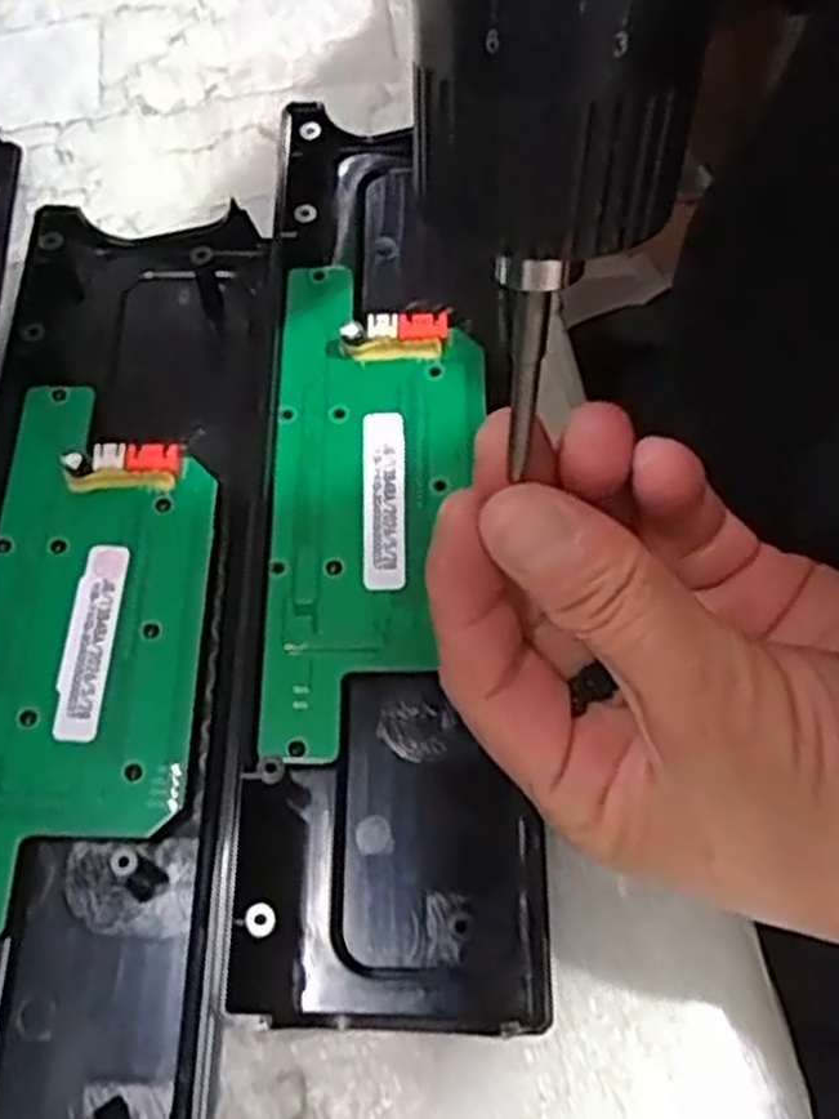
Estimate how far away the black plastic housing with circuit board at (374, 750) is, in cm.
25.1
